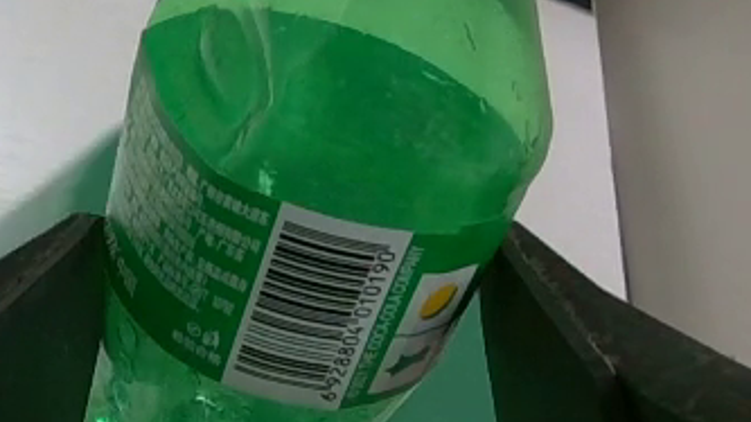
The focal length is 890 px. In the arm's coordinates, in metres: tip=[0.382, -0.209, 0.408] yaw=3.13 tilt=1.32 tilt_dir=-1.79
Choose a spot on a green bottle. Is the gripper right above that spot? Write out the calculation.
Green bottle: pixel (341, 174)
Spot straight below the gripper: (292, 236)
Gap right in the image: about -0.025 m (measured in the arm's xy plane; from this camera angle, the point appears right of the landing spot)
Gap up in the image: about -0.005 m (measured in the arm's xy plane; from this camera angle, the point appears above the landing spot)
Image right, in the arm's axes = (cos(yaw), sin(yaw)) = (cos(3.13), sin(3.13)) = (-1.000, 0.012)
Image up, in the arm's axes = (-sin(yaw), cos(yaw)) = (-0.012, -1.000)
Move = gap right * image right + gap up * image up = -0.025 * (-1.000, 0.012) + (-0.005) * (-0.012, -1.000) = (0.025, 0.005) m
Goal = tip + move = (0.382, -0.209) + (0.025, 0.005) = (0.407, -0.204) m
Length of the move = sqrt(0.025^2 + 0.005^2) = 0.025 m
Lined up (within 0.02 m)? 0.025 >= 0.02, so no
